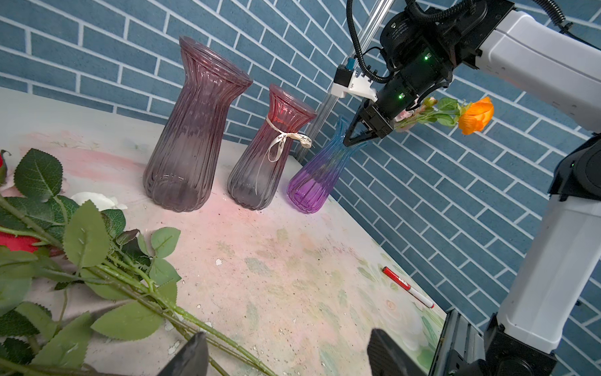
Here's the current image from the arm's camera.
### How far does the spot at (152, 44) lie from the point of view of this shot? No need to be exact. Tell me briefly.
48 cm, roughly.

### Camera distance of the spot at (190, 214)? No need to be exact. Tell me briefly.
Roughly 37 cm from the viewpoint.

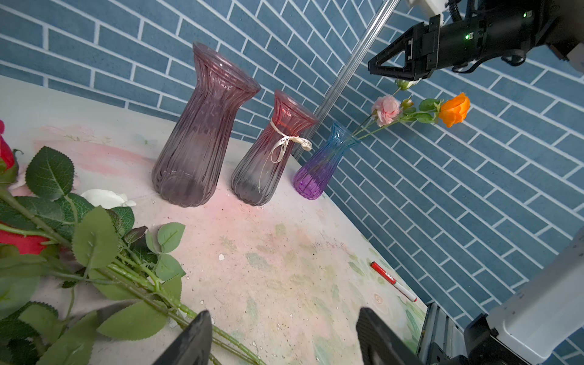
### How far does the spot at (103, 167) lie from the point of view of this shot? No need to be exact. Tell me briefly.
32 cm, roughly.

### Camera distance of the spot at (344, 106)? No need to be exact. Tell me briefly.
Roughly 84 cm from the viewpoint.

